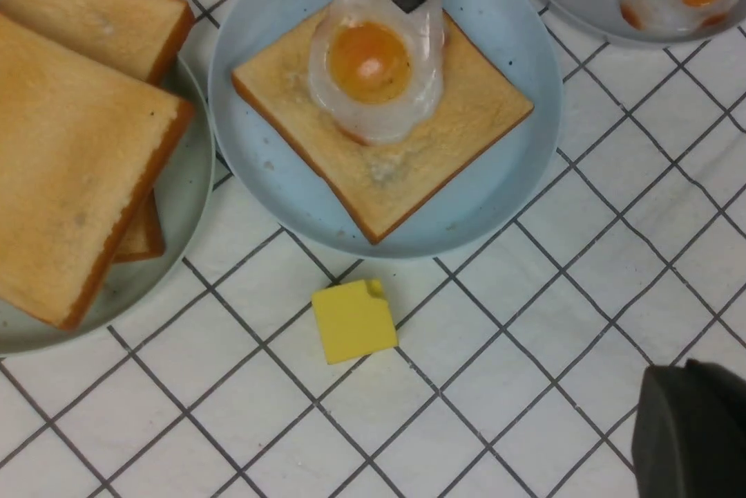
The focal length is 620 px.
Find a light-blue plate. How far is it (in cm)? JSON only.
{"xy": [487, 192], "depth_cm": 34.9}
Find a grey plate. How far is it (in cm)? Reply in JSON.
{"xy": [183, 187], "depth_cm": 32.6}
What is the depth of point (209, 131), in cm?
31.8
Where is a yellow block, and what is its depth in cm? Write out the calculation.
Location: (351, 312)
Edge pixels: (345, 284), (363, 355)
Apparent size = √((363 - 345)² + (355 - 284)²) = 73 px
True size ≈ 3.4 cm
Distance = focal length × true size / apparent size = 620 × 3.4 / 73 = 28.9 cm
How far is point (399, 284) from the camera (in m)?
0.33
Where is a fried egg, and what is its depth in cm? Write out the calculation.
Location: (376, 43)
Edge pixels: (309, 72), (442, 72)
Apparent size = 442 - 309 = 133 px
True size ≈ 6.8 cm
Distance = focal length × true size / apparent size = 620 × 6.8 / 133 = 31.7 cm
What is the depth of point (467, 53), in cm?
34.5
